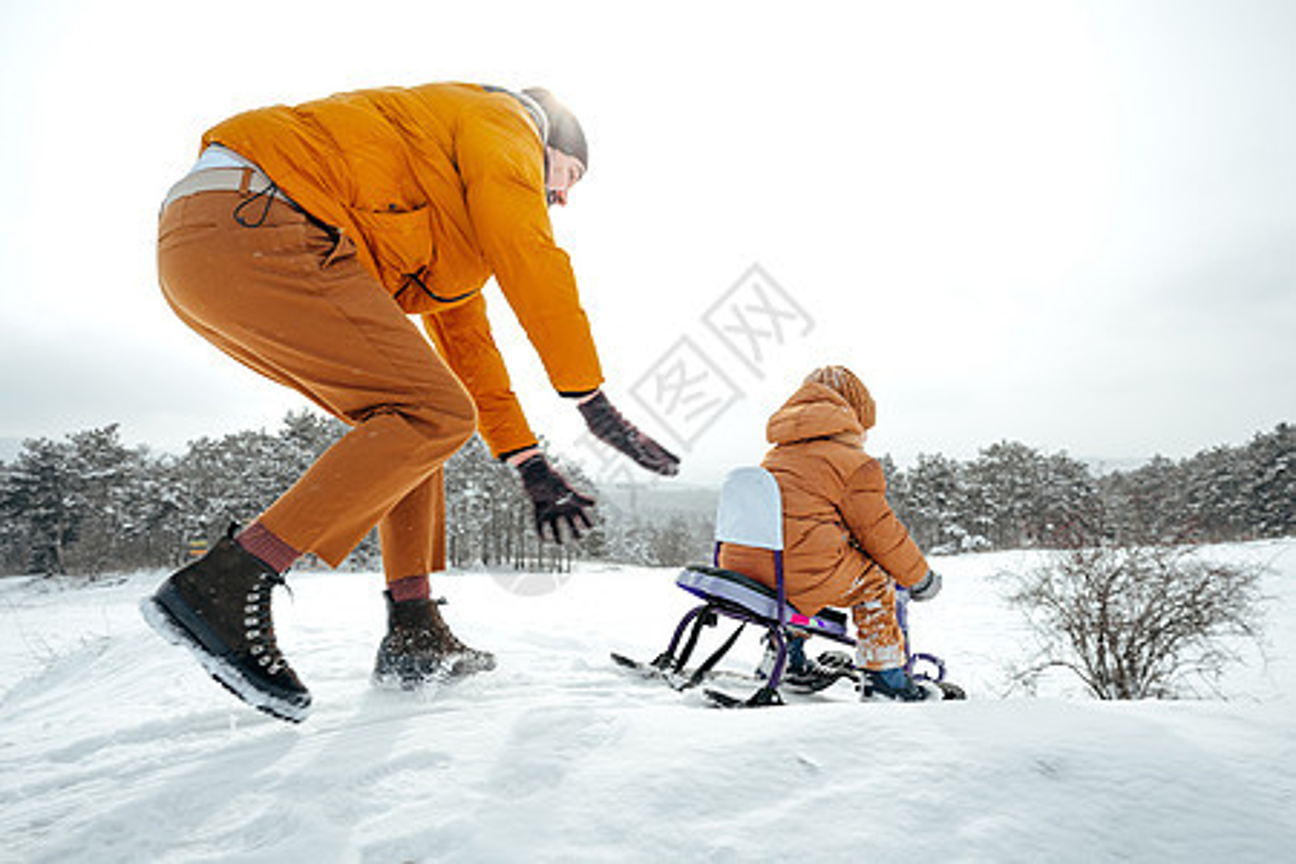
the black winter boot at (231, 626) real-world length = 0.29 m
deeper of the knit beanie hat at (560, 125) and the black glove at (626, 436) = the knit beanie hat
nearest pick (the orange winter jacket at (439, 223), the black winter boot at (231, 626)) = the black winter boot
